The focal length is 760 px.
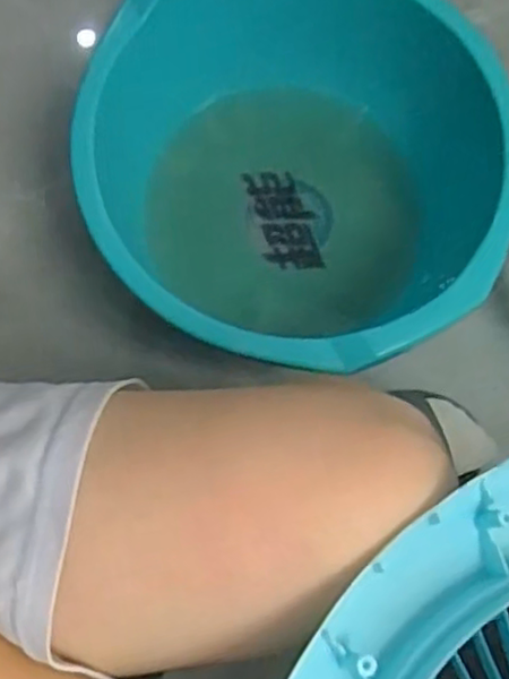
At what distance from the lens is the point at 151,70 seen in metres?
0.805

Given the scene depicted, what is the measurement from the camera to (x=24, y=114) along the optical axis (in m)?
0.896

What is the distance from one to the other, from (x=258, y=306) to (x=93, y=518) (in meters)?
0.553

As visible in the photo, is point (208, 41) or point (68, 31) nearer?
point (208, 41)

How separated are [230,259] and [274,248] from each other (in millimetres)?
57

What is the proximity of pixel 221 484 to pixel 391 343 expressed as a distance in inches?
15.75

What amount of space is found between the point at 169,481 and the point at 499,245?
501 millimetres

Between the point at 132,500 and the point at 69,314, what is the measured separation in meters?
0.598

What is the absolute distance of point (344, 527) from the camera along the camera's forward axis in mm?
276

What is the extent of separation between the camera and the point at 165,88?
2.713 feet

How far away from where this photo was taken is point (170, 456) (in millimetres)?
290

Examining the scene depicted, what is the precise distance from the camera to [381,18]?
814 mm

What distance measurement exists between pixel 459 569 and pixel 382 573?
4.8 centimetres

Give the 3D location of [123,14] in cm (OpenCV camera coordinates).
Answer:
(-12.6, -30.8, 75.2)

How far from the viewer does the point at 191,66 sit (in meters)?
0.825

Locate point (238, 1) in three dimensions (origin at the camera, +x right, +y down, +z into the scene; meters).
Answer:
(-0.018, -0.335, 0.793)

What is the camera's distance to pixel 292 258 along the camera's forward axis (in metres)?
0.862

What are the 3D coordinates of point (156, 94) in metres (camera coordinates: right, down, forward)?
(-0.105, -0.255, 0.824)

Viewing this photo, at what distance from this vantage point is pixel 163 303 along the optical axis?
657 millimetres
